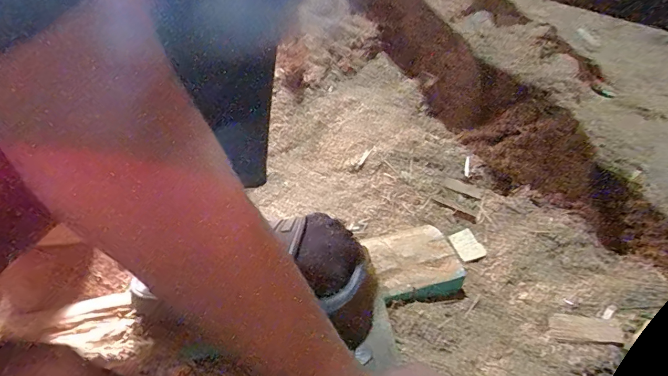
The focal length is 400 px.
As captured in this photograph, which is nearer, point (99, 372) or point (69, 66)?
point (99, 372)

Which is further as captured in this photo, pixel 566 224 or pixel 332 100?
pixel 332 100

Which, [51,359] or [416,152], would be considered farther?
[416,152]

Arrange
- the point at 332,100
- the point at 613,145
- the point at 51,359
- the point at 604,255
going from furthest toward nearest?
the point at 332,100 → the point at 613,145 → the point at 604,255 → the point at 51,359

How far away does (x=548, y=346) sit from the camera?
41.4 centimetres

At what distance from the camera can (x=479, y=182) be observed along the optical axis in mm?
573

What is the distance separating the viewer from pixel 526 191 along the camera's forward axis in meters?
0.540

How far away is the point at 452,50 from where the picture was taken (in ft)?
2.497

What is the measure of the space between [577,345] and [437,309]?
0.144 metres

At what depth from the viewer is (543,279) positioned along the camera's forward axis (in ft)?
1.527

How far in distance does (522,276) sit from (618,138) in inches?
11.66

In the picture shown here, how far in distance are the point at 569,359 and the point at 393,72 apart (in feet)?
1.735

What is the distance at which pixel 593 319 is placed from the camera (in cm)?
42.6

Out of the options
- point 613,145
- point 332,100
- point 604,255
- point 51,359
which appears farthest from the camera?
point 332,100

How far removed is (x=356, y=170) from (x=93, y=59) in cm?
37.6

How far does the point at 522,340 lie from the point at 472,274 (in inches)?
3.50

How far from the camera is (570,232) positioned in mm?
502

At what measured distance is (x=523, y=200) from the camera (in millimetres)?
536

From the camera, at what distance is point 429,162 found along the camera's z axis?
59.2cm

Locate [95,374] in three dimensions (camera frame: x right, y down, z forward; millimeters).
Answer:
(-239, 187, 400)

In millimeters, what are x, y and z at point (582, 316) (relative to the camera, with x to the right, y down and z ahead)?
(267, 139, 428)

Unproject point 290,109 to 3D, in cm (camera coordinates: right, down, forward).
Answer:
(-7.7, -13.9, 70.4)

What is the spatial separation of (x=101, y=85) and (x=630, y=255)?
0.687 m
